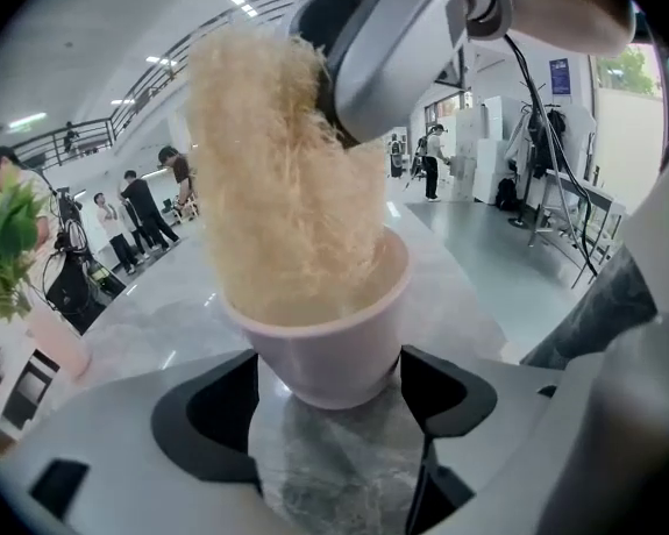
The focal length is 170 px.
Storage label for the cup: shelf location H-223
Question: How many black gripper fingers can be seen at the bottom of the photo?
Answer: Two black gripper fingers can be seen.

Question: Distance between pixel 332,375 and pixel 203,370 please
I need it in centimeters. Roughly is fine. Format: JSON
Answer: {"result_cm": 12}

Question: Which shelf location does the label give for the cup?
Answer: The label gives shelf location H-223.

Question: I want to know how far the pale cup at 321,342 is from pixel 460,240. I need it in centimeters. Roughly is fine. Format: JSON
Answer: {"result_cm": 196}

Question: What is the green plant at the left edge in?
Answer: In a pink pot or vase

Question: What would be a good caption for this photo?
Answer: A robot gripper faces a pale pink cup with fluffy beige material, in a bright room with people in the background.

